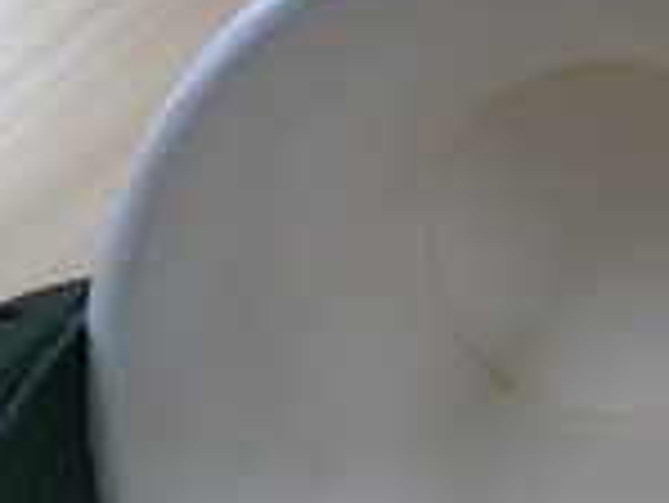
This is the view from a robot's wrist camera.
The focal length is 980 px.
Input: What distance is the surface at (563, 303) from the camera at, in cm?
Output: Around 11.1 centimeters
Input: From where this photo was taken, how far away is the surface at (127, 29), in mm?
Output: Around 298 millimeters
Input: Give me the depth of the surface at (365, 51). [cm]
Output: Around 8.1 centimeters
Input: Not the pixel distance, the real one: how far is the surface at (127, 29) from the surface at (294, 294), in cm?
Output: Around 22.1 centimeters
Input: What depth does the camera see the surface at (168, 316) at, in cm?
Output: Around 8.6 centimeters
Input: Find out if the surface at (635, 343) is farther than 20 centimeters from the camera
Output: Nope
